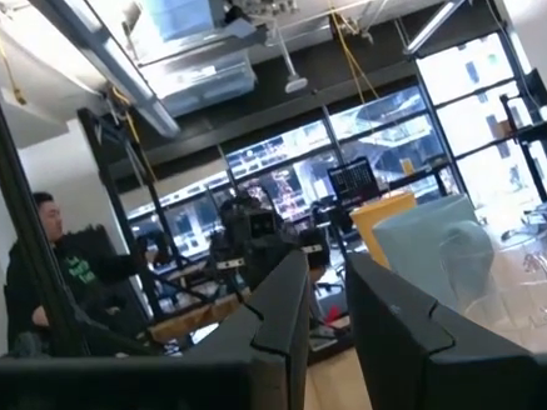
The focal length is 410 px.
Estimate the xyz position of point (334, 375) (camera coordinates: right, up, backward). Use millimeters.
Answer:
(104, -286, -678)

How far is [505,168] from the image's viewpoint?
4.617 meters

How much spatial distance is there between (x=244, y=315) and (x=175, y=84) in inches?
172.94

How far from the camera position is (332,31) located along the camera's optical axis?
15.826 feet

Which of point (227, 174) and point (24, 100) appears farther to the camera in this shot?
point (227, 174)

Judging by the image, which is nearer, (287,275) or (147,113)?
(287,275)

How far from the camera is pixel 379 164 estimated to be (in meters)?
4.719

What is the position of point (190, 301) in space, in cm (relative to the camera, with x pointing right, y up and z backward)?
(-40.0, -47.4, -202.0)

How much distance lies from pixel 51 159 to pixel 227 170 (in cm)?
175.7

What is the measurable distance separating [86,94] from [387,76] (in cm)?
328.8

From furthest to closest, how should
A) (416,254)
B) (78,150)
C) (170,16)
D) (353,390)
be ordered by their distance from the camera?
(78,150), (170,16), (353,390), (416,254)

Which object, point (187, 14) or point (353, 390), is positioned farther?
point (187, 14)

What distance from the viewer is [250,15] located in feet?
11.993

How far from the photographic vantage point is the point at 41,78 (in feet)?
11.378

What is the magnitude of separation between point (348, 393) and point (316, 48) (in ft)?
15.883

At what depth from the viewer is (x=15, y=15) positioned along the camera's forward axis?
2913 millimetres

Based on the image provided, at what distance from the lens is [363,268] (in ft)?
0.311

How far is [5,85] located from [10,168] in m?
3.260

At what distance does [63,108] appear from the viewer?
12.827ft

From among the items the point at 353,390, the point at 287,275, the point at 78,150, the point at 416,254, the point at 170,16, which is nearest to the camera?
the point at 287,275

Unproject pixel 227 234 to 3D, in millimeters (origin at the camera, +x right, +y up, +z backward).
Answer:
(-77, -50, -697)

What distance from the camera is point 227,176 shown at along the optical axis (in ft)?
15.491

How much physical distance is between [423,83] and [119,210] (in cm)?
367.3
